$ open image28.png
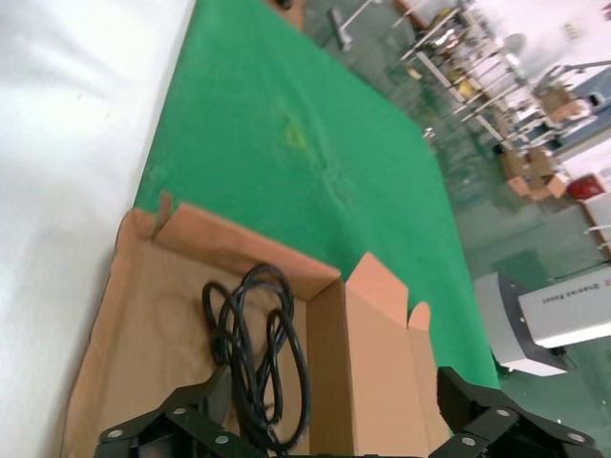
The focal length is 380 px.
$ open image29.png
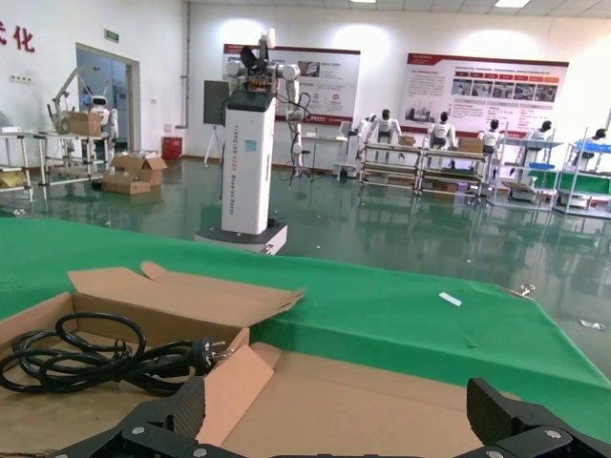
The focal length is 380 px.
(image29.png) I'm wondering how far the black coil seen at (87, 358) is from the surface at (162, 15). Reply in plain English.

Roughly 736.0 centimeters in a straight line.

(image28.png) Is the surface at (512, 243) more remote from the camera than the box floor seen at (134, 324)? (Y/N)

Y

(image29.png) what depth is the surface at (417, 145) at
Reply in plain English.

612.5 centimeters.

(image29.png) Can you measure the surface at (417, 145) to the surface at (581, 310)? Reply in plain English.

~411.1 centimeters

